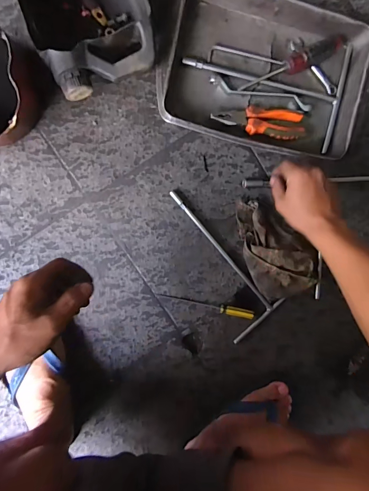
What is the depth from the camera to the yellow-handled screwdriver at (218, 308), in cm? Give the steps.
Opposite edges: (158, 294), (255, 316)
Actual size across the line of sight ≈ 18.6 cm
Apparent size = √((255 − 158)² + (316 − 294)²) = 99 px
Focal length ≈ 320 px
Distance = focal length × actual size ÷ apparent size = 320 × 18.6 ÷ 99 = 60.1 cm
